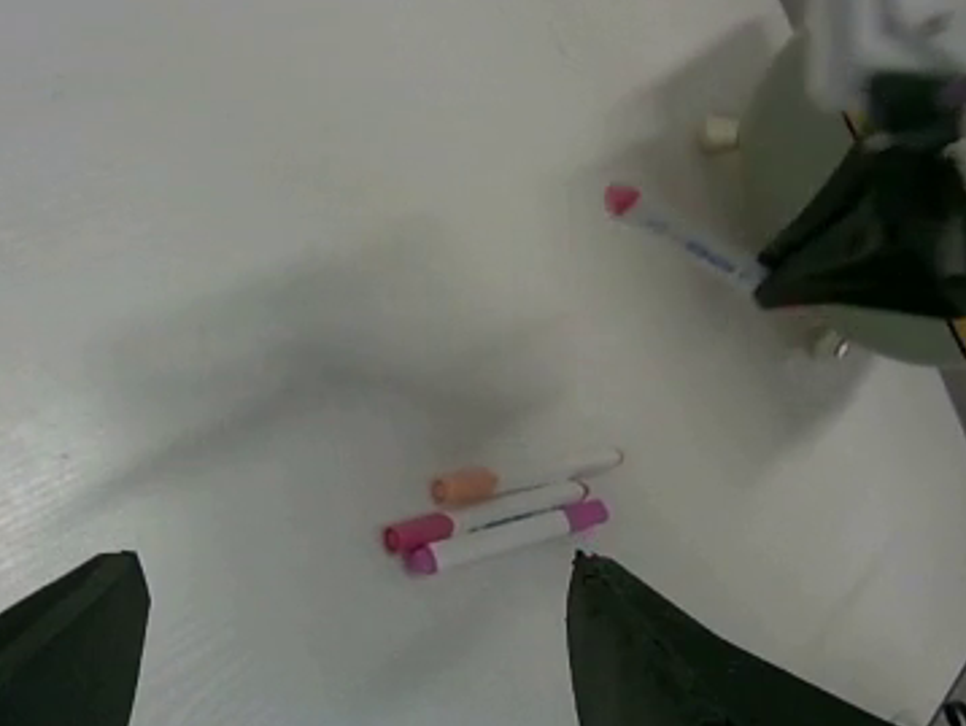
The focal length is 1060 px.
Operator: Give me the fingertip distance to the pink cap at (403, 538). [centimetres] A rough figure will do. Answer in JSON.
Robot: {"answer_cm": 30}
